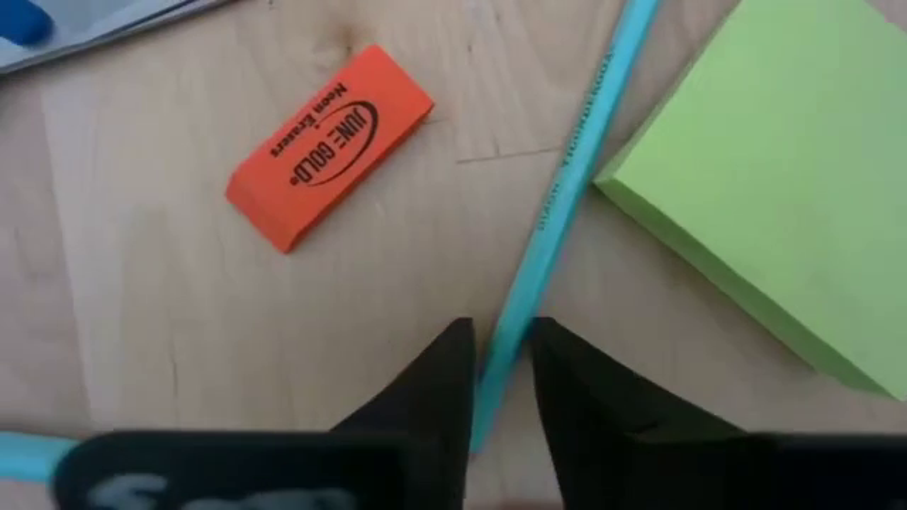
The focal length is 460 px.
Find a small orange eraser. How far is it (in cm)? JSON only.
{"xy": [309, 163], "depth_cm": 9.7}
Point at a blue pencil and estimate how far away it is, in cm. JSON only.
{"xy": [577, 165], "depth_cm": 10.2}
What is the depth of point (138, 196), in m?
0.101
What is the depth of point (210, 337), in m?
0.103
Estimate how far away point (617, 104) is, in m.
0.103
